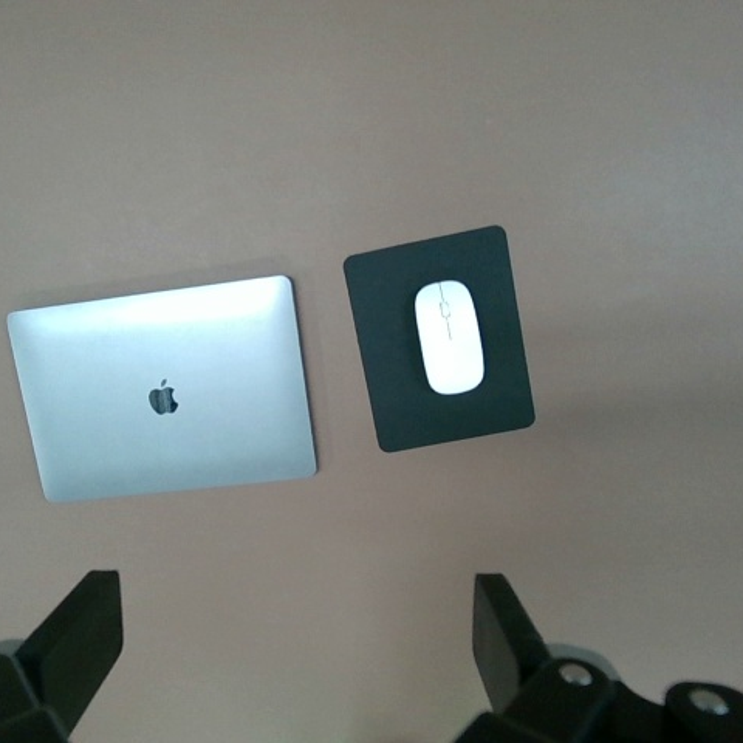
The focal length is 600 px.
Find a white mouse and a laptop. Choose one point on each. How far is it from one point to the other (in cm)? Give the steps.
White mouse: at (445, 305), depth ≈ 58.4 cm
Laptop: at (163, 390), depth ≈ 63.2 cm
Difference across the image ≈ 30.0 cm
Depth difference = 63.2 - 58.4 = 4.8 cm
Distance = √(difference across the image² + depth difference²) = √(30.0² + 4.8²) = 30.4 cm
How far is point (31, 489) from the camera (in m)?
0.67
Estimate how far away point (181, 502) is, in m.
0.66
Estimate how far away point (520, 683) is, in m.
0.11
